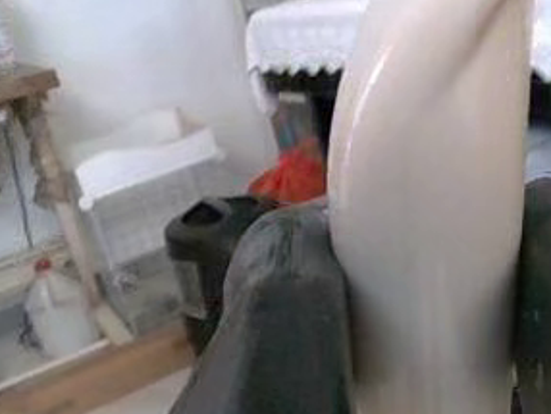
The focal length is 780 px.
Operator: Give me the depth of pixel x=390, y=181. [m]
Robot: 0.076
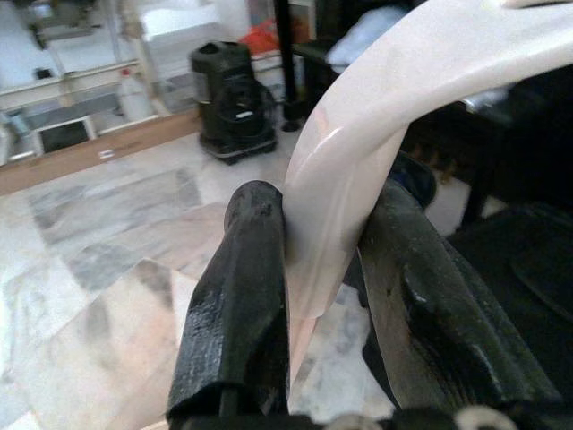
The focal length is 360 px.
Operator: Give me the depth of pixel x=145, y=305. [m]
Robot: 0.973
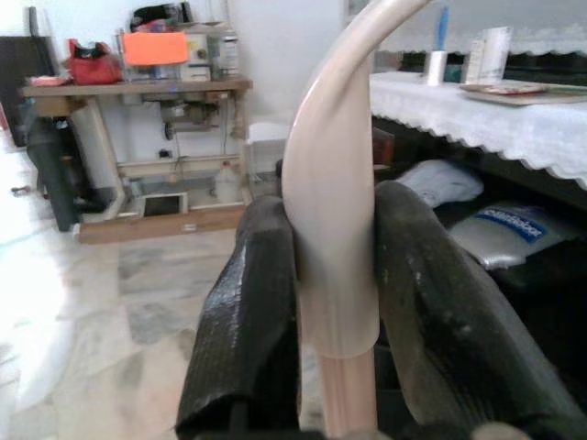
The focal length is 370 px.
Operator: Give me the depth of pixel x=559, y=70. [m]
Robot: 0.994
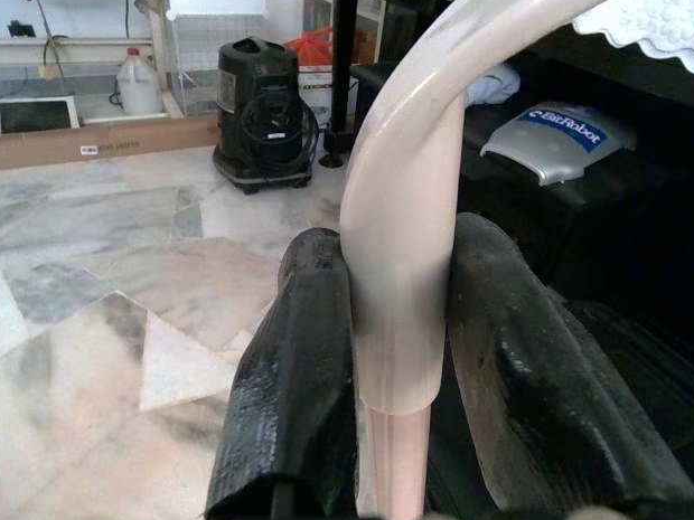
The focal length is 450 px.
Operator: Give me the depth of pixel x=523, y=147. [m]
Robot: 0.762
